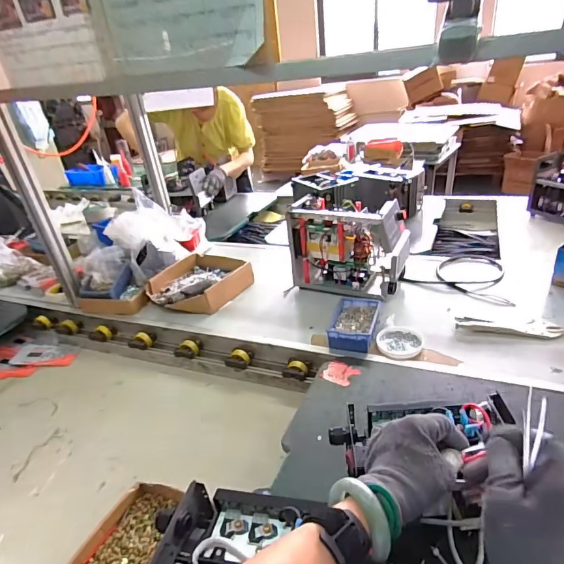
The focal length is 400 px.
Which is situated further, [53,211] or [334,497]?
[53,211]

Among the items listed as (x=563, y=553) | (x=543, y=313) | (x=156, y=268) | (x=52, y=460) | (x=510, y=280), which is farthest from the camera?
(x=156, y=268)

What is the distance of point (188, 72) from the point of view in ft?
2.194

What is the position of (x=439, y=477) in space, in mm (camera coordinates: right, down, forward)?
(143, 178, 341)

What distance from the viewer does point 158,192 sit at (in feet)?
4.835

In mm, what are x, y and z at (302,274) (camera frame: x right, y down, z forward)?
(59, -19, 1126)

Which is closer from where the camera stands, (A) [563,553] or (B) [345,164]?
(A) [563,553]

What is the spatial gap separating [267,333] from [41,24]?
0.754 m

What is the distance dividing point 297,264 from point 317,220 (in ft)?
0.434

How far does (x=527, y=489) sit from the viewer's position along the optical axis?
277 mm

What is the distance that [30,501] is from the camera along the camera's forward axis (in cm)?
72.7

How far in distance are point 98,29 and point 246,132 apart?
50.05 inches

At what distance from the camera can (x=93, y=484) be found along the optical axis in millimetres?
734

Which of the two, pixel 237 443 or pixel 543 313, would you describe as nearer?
pixel 237 443

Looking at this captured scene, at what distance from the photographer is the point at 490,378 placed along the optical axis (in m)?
0.727

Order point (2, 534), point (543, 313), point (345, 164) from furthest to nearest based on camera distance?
point (345, 164) → point (543, 313) → point (2, 534)

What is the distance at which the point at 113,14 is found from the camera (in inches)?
27.83

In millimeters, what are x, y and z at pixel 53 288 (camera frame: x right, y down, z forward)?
(-702, 25, 1257)

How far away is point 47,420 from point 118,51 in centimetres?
77.0

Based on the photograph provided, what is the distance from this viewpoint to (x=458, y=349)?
82.9cm

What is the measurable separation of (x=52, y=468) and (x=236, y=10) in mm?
883

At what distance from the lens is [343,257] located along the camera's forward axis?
1039mm

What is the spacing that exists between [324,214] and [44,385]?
832mm
